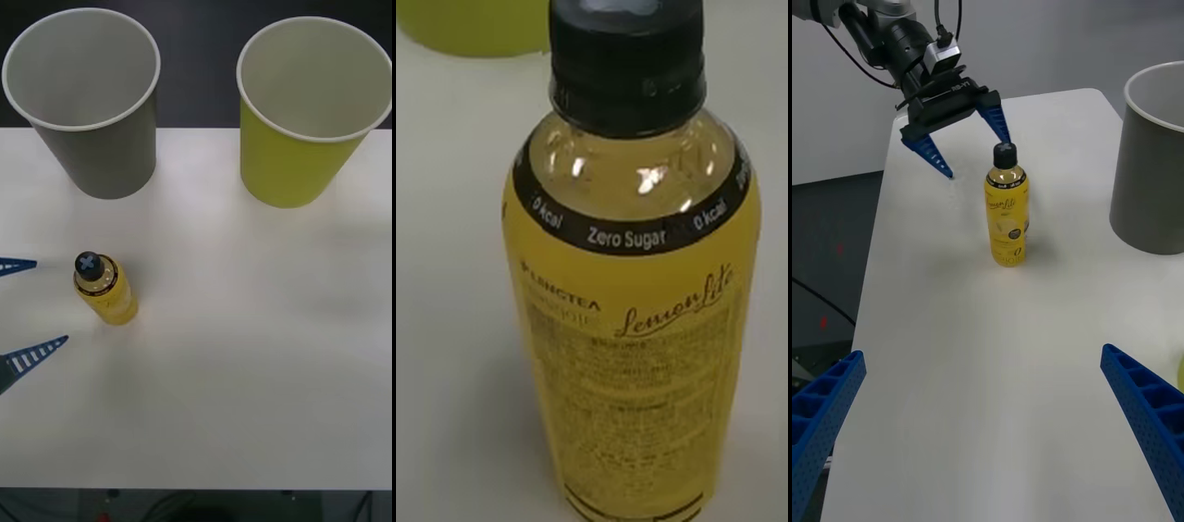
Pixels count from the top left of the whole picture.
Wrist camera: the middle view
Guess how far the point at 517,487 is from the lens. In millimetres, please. 291 millimetres
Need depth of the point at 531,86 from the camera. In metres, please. 0.460 metres
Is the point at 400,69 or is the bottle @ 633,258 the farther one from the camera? The point at 400,69
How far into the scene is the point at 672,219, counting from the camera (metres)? 0.150 metres
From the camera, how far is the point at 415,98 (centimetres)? 45.8 centimetres
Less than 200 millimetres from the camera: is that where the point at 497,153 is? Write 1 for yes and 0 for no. 0
